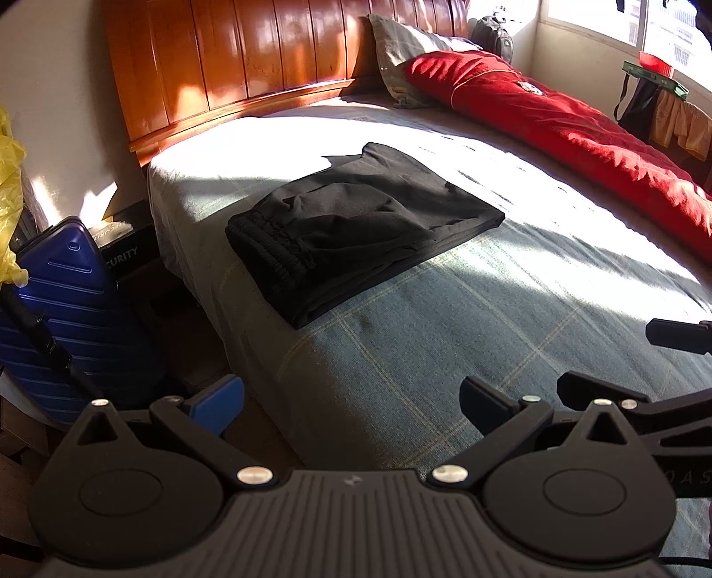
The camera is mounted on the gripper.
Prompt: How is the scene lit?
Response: Bright sunlight from the window casts strong highlights and shadows across the room.

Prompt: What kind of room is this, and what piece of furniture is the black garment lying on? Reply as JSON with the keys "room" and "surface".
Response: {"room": "bedroom", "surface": "bed"}

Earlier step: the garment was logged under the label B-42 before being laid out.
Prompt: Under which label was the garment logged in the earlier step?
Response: Label B-42

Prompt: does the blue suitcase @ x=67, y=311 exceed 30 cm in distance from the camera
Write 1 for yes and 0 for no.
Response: 1

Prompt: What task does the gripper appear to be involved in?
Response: Folding or handling a black garment

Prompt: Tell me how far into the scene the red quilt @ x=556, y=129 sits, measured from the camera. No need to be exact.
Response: around 64 cm

